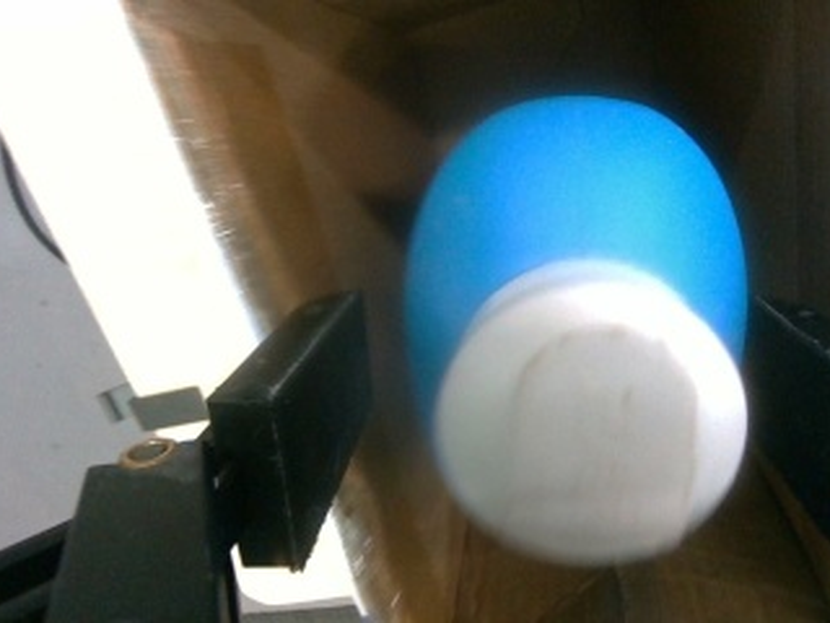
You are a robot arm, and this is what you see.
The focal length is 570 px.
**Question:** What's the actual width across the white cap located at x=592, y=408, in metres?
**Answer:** About 0.03 m.

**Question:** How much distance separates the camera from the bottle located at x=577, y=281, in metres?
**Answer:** It's about 0.06 m away.

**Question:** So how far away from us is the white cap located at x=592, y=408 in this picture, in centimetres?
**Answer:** It's 6 cm away.

